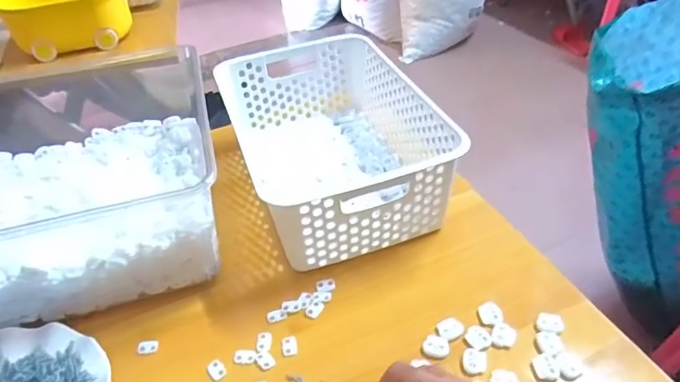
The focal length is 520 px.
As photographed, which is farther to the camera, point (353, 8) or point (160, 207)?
point (353, 8)

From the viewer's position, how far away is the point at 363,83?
73.0cm

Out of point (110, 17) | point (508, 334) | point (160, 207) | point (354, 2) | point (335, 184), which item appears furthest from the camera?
point (354, 2)

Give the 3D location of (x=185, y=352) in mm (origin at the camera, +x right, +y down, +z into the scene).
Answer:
(-140, 147, 472)

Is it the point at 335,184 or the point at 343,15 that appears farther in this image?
the point at 343,15

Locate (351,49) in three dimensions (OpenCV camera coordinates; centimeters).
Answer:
(1.5, -19.1, 70.2)

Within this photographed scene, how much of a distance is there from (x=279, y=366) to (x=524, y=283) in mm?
242

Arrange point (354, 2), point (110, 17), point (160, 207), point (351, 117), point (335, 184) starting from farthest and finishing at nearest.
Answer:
1. point (354, 2)
2. point (110, 17)
3. point (351, 117)
4. point (335, 184)
5. point (160, 207)

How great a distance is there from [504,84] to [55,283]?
6.584 feet

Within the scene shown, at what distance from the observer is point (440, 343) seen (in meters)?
0.45

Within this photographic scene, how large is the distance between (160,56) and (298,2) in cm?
135.8

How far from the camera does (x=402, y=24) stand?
78.14 inches

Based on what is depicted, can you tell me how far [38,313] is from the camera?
1.580ft

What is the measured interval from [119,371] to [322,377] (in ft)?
0.60

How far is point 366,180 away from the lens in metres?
0.62

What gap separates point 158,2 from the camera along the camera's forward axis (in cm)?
114.4

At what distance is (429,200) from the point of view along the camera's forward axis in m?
0.52

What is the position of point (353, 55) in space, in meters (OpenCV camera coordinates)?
(0.018, -0.184, 0.706)

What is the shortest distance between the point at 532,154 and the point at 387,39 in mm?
778

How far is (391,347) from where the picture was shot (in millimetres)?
456

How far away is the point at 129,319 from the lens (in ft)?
1.66

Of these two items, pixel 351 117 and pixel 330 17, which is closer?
pixel 351 117

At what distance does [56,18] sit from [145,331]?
0.71 meters
